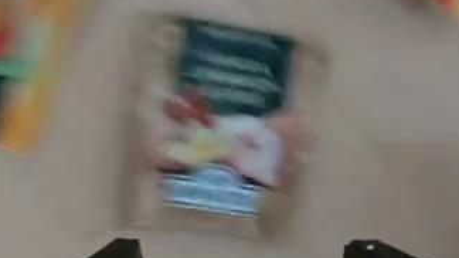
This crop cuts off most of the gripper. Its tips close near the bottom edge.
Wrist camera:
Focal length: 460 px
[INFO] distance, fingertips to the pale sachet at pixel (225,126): 72 millimeters
